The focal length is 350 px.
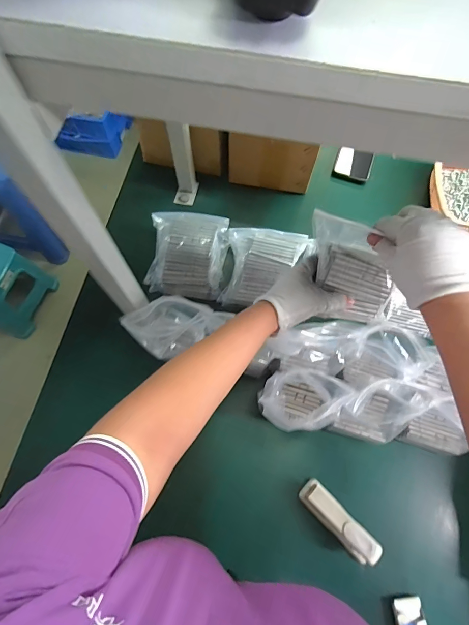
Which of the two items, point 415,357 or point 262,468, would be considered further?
point 262,468

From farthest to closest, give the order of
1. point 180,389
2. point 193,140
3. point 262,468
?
point 193,140 → point 262,468 → point 180,389

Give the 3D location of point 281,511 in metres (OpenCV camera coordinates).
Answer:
(0.074, 0.315, 0.547)

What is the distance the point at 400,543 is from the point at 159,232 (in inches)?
24.62

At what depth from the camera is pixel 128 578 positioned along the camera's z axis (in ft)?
0.759

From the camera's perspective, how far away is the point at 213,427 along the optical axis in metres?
0.569

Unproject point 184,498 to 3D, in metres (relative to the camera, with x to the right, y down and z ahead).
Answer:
(-0.077, 0.286, 0.532)

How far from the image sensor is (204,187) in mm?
735

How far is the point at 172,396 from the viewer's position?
1.053 ft

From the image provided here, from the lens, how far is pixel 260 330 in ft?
1.268

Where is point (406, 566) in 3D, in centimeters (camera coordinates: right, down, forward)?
(24.3, 36.0, 49.1)

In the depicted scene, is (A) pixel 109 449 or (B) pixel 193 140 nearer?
(A) pixel 109 449

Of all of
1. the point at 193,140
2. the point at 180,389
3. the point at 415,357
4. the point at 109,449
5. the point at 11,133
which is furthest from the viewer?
the point at 193,140

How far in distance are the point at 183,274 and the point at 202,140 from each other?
0.256 metres

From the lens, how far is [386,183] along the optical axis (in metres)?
0.736

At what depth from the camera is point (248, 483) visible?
56.0 centimetres

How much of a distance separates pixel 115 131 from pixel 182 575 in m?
1.726

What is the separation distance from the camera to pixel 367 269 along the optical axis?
416 millimetres

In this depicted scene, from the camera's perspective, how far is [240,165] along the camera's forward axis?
0.675 metres

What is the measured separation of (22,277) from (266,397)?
47.99 inches

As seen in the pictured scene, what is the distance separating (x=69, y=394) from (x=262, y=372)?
34.3cm

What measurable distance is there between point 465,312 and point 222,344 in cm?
22.5

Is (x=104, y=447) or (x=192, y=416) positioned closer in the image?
(x=104, y=447)
